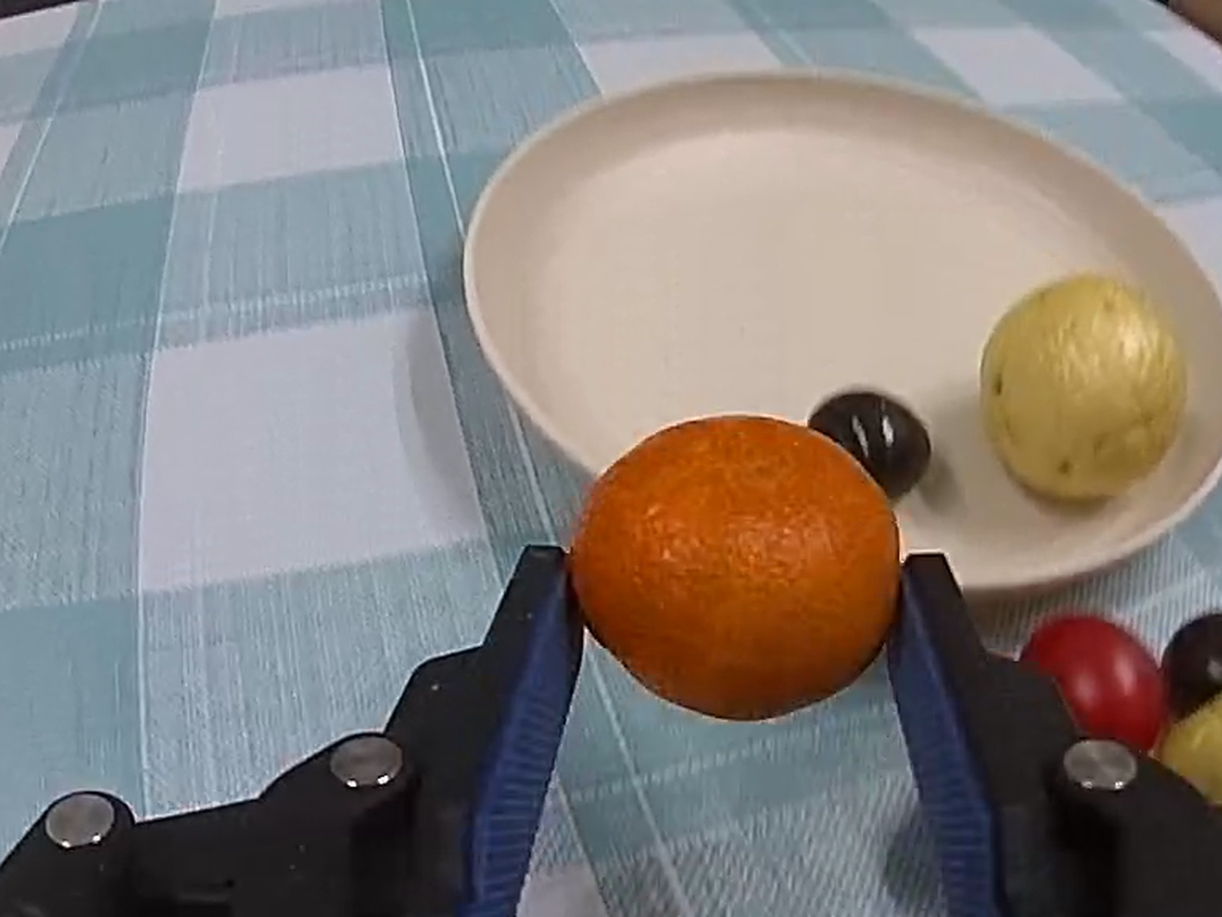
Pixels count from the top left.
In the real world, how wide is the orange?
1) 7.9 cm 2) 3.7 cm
2
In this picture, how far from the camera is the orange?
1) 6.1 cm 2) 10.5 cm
2
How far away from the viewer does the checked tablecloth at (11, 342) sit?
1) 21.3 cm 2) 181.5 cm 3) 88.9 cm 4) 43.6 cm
1
